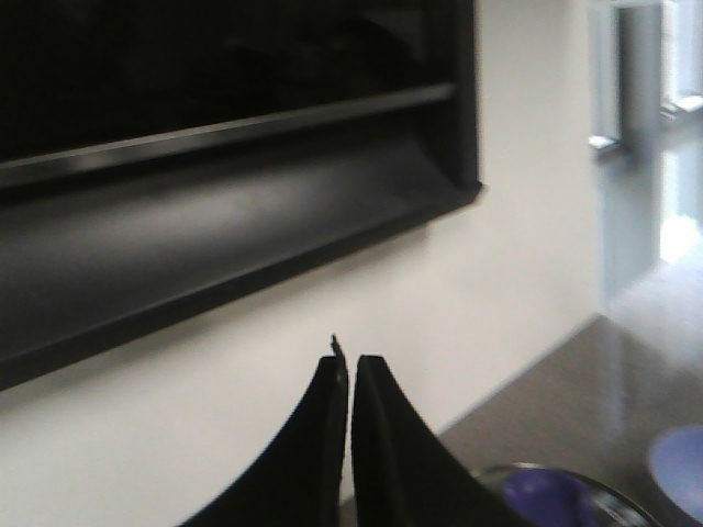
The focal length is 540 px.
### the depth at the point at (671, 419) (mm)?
675 mm from the camera.

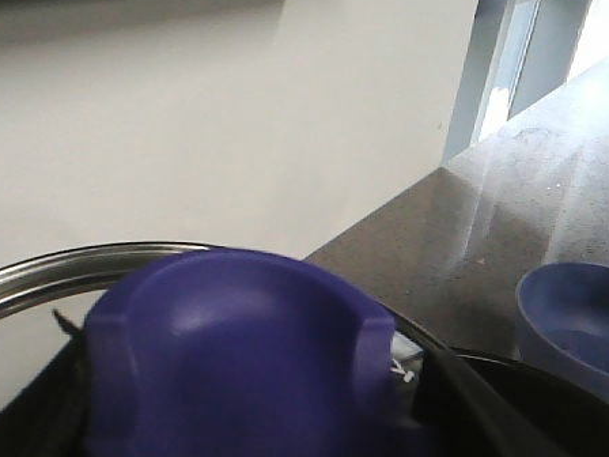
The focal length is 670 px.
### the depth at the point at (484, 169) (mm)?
909 mm from the camera.

